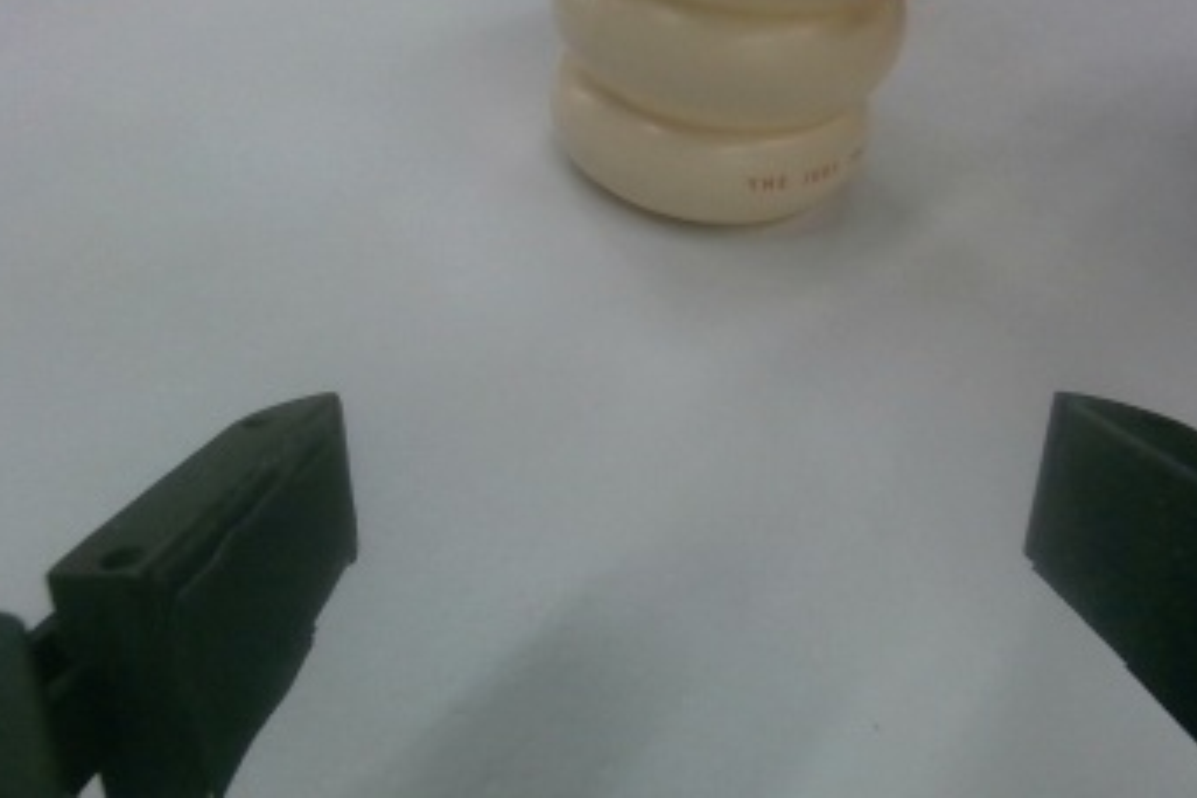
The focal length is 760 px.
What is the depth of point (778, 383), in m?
0.194
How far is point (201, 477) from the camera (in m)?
0.072
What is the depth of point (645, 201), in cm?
22.7
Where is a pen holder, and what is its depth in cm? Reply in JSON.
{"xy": [722, 106], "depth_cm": 19.8}
